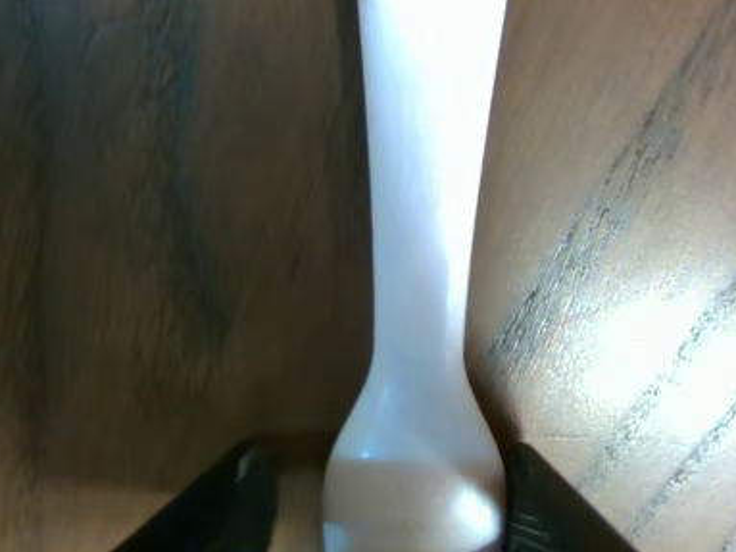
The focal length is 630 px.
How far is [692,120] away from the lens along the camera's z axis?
78 millimetres

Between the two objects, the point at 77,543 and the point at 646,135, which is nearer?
the point at 646,135

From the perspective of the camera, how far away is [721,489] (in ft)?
0.31

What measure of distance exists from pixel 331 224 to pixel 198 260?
0.75 inches

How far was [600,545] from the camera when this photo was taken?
63 millimetres

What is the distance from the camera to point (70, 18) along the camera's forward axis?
0.08 metres

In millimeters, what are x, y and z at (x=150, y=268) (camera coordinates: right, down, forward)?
(-30, -1, 87)

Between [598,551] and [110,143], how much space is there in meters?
0.07

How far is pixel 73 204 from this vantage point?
8.4 centimetres

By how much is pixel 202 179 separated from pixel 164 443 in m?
0.04

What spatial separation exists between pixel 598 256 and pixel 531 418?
0.03m

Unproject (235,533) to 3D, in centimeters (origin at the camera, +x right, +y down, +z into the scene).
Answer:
(-1.6, 3.1, 7.6)

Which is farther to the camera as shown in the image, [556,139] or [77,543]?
[77,543]

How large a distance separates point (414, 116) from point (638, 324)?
4.4 centimetres

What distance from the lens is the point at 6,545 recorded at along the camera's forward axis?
10.3 centimetres

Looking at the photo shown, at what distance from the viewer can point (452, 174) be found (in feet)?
0.25

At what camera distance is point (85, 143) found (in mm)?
81

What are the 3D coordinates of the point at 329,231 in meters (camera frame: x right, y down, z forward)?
(-0.005, -0.006, 0.084)

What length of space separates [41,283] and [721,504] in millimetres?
108

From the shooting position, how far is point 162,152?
0.08m

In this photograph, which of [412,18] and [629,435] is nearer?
[412,18]
